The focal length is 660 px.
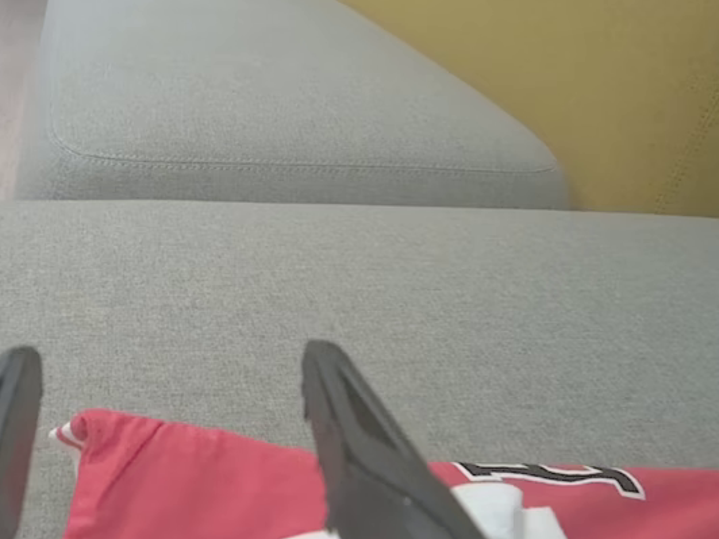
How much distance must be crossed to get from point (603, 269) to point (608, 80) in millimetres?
411

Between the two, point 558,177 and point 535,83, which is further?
point 535,83

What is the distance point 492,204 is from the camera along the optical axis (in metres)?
0.72

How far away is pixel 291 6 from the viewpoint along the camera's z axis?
111.9cm

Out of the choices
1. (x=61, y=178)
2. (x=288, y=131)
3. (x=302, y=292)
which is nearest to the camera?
(x=302, y=292)

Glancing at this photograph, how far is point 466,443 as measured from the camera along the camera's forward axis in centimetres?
28.1

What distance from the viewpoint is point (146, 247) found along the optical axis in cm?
36.5

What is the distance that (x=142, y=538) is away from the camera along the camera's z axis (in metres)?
0.18

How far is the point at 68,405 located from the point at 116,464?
7.5cm

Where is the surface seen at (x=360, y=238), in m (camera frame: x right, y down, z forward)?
(-0.001, -0.019, 0.429)

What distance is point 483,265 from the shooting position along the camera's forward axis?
422 mm

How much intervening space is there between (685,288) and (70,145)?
1.573 ft

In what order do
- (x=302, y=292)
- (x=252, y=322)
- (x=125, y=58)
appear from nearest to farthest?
(x=252, y=322)
(x=302, y=292)
(x=125, y=58)

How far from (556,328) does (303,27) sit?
732 mm

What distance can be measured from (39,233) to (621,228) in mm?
398

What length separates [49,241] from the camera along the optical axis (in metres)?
0.35

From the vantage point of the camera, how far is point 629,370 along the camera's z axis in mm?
351

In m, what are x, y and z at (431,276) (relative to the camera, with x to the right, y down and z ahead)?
(0.038, 0.004, 0.396)

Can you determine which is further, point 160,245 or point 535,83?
point 535,83

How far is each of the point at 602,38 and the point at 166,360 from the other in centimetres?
67.8

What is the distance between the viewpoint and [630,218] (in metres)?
0.56

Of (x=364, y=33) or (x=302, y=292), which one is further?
(x=364, y=33)

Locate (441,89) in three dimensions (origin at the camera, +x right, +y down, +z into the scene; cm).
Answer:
(9.0, -21.3, 85.3)
